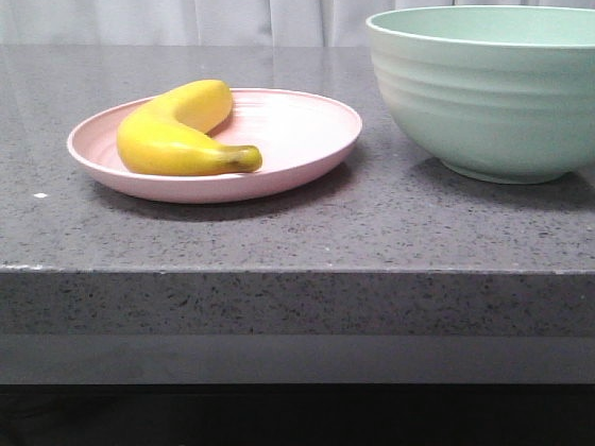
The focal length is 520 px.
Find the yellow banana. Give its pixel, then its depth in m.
(169, 135), 0.285 m
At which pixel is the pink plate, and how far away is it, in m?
(301, 133), 0.429 m
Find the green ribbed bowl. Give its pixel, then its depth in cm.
(497, 95), 27.0 cm
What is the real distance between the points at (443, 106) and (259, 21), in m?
0.607
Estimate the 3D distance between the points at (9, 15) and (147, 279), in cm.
78.1
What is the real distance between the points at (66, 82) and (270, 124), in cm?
58.1
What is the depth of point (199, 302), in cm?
25.9
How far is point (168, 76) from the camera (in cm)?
87.6
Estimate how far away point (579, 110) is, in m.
0.269
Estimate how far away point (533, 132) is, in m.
0.278
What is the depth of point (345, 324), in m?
0.263
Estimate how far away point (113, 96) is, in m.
0.880
